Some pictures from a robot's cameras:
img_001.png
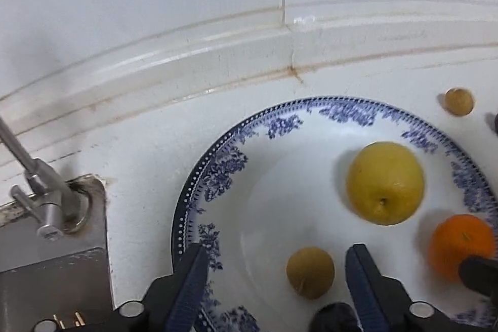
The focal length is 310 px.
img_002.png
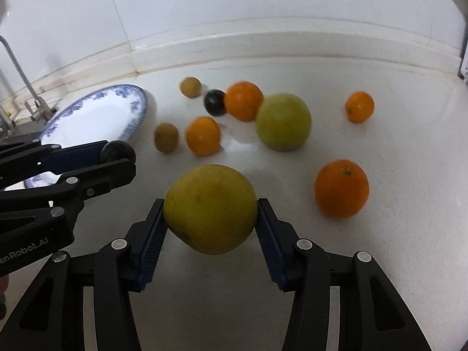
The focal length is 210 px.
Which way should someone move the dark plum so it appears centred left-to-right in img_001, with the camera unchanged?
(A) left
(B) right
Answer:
A
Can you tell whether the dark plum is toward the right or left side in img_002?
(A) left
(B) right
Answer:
A
